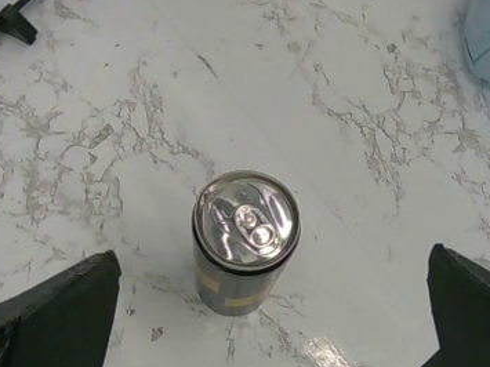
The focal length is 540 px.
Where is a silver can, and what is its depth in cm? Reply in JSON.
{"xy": [246, 214], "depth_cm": 27.6}
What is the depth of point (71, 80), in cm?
45.9
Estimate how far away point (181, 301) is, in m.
0.399
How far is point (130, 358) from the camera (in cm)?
37.9
